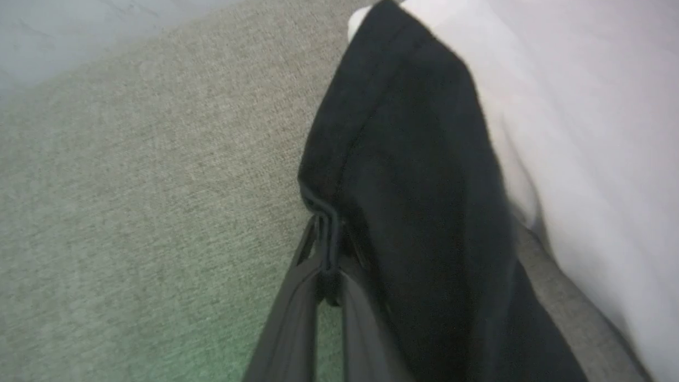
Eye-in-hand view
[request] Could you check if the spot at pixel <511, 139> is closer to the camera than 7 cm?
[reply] No
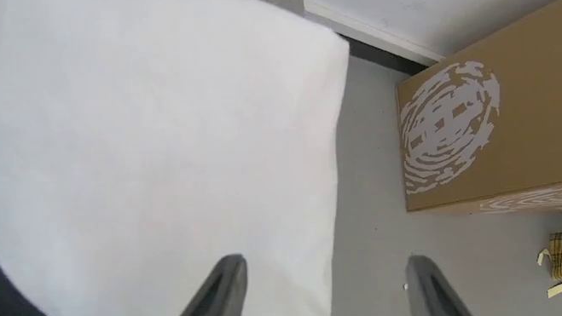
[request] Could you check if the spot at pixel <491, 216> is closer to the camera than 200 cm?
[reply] Yes
